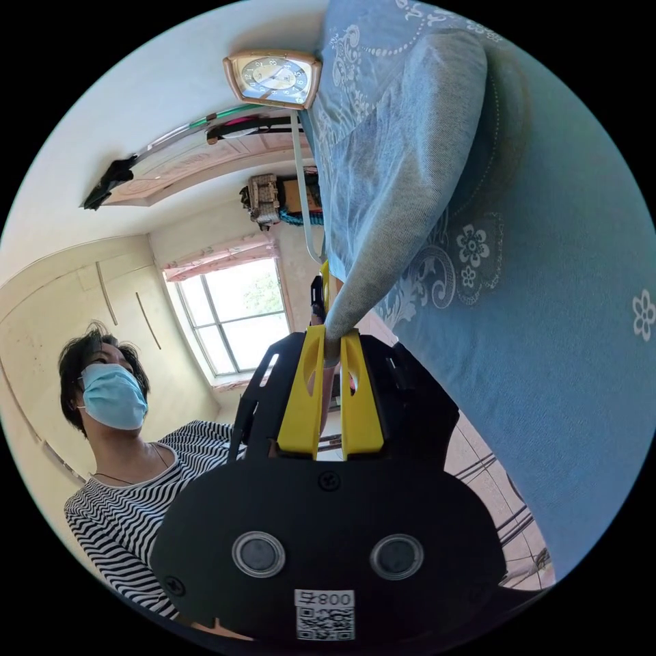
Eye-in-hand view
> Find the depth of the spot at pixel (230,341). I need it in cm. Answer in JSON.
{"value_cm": 390}
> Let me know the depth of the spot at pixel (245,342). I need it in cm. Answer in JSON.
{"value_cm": 400}
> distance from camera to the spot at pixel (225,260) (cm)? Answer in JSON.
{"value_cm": 290}
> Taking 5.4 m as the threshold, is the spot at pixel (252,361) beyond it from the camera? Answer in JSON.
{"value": false}
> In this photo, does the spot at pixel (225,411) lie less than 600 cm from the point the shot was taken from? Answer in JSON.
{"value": true}
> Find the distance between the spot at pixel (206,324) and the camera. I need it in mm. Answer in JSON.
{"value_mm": 3590}
